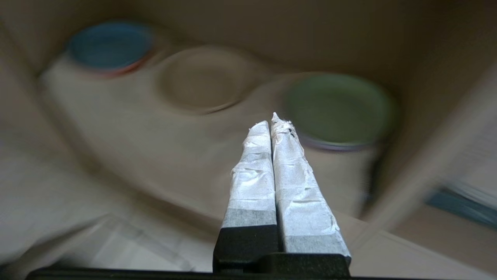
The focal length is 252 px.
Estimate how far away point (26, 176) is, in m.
0.93
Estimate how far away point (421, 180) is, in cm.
28.9
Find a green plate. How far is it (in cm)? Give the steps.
Location: (339, 111)
Endpoints: (283, 108), (394, 116)
Apparent span = √((394 - 283)² + (116 - 108)²) = 111 px
True span ≈ 18.6 cm
Depth = focal length × true span / apparent span = 252 × 18.6 / 111 = 42.2 cm
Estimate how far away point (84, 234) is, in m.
0.56
